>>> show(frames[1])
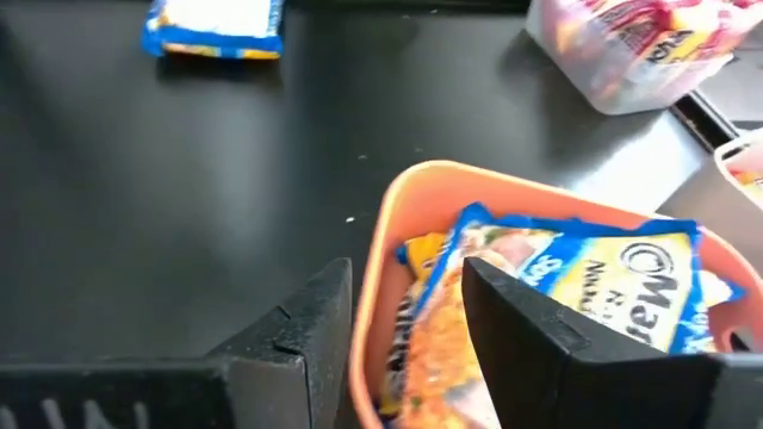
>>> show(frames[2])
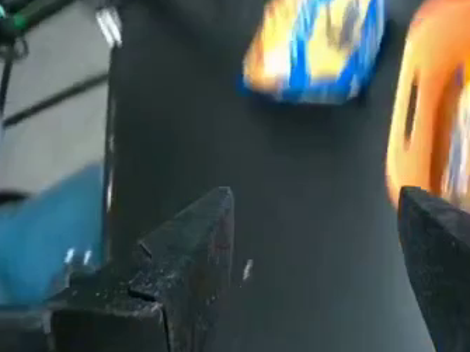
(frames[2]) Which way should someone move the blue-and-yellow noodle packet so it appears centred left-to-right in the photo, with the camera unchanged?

left

